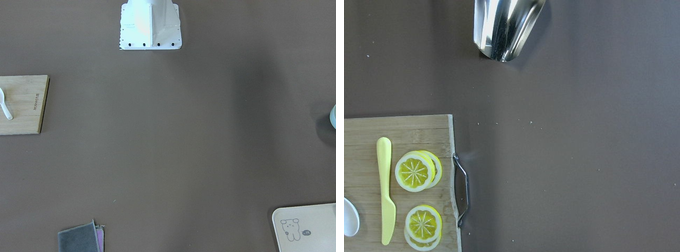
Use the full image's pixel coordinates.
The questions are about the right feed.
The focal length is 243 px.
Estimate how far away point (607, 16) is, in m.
0.35
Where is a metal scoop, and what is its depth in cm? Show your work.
Pixel: (506, 27)
Edge pixels: (473, 30), (531, 30)
Apparent size = 531 − 473 = 58 px
Real size ≈ 8.1 cm
Depth = focal length × real size ÷ apparent size = 243 × 8.1 ÷ 58 = 33.9 cm
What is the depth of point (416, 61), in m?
0.38
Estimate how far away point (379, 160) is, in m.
0.37
